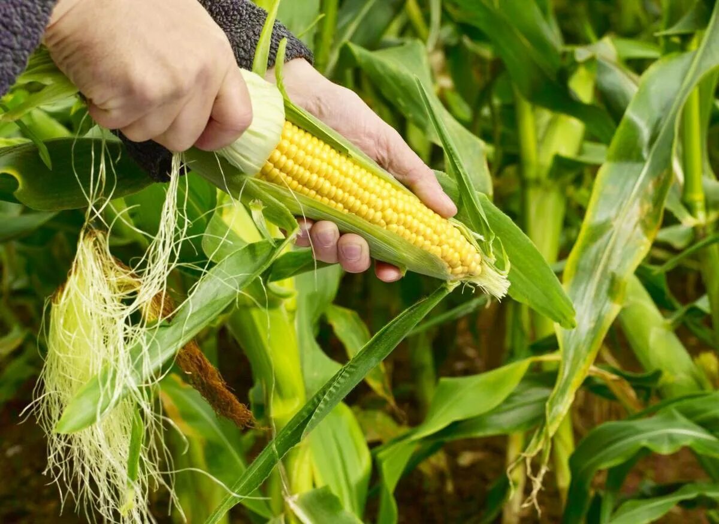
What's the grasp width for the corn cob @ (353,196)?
Somewhere near 4.1 cm.

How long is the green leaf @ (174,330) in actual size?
Maybe 17.3 cm.

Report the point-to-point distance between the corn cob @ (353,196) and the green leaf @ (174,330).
Best guess: 13.3 cm.

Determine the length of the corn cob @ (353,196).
Probably 18.4 cm.

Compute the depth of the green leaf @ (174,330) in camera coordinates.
Depth: 65.3 cm.

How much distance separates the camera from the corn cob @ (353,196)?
The corn cob @ (353,196) sits about 67.1 cm away.

